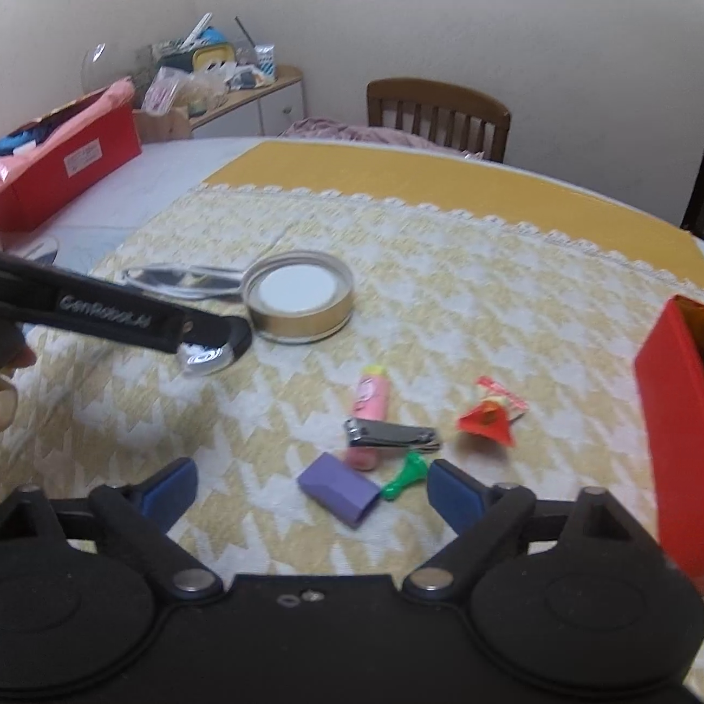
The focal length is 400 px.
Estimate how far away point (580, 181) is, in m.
0.934
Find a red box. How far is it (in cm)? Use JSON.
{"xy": [68, 169], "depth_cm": 49.6}
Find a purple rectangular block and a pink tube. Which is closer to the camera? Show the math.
Purple rectangular block: at (330, 482), depth ≈ 18.5 cm
Pink tube: at (372, 394), depth ≈ 21.6 cm
Comparison: 18.5 < 21.6
Answer: purple rectangular block
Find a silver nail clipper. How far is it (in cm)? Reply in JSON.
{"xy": [363, 434], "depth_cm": 18.5}
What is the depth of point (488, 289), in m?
0.292
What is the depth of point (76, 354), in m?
0.278
